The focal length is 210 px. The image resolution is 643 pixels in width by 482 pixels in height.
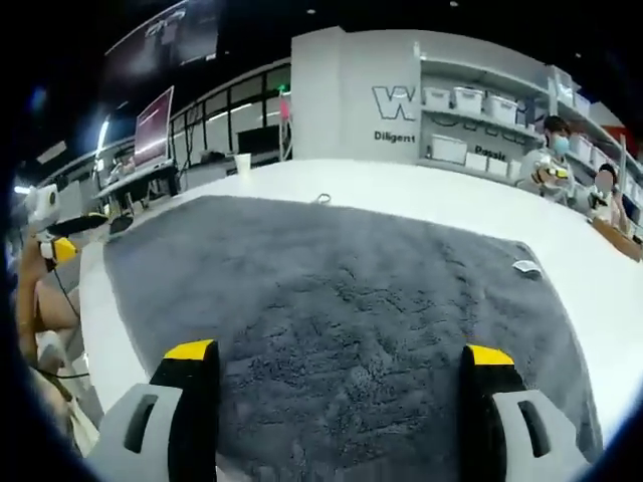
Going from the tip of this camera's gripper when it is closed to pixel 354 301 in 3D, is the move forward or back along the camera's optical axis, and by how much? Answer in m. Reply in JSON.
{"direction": "forward", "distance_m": 0.027}

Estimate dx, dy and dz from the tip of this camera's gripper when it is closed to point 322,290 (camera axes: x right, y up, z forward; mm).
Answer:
(-20, 23, 38)

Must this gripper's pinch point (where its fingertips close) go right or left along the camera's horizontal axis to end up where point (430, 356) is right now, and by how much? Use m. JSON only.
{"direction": "right", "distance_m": 0.050}

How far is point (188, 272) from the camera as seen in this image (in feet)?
0.63

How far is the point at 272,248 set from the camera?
22.3cm

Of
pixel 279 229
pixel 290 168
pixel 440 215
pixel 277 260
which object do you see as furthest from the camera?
pixel 290 168

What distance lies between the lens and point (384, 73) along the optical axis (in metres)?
1.90

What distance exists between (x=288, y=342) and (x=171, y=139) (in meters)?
6.52

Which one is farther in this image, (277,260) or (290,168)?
(290,168)

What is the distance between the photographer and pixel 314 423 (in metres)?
0.08

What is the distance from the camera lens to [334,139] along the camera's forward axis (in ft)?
8.07

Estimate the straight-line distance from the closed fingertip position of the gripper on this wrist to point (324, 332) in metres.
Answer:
0.02

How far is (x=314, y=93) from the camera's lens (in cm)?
219.0

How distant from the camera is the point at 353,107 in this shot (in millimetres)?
2247

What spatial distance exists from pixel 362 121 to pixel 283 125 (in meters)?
1.01

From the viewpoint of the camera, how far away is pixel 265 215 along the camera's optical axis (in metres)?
0.31

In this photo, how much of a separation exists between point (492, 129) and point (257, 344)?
292.6 cm

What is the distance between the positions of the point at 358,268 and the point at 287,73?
383.8cm

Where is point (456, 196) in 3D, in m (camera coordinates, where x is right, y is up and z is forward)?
(0.318, 0.138, 0.467)

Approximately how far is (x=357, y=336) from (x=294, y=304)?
0.05 metres

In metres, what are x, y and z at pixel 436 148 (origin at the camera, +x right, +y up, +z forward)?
(1.080, 1.060, 1.839)

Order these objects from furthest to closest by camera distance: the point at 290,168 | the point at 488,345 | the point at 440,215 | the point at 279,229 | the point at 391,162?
the point at 391,162 → the point at 290,168 → the point at 440,215 → the point at 279,229 → the point at 488,345

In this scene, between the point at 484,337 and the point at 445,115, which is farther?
the point at 445,115

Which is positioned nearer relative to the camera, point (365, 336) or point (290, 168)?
point (365, 336)

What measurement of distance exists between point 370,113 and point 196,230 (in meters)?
2.65

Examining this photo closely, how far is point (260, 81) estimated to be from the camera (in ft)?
9.01

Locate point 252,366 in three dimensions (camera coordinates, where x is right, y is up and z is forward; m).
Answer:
(-0.049, -0.072, 0.111)
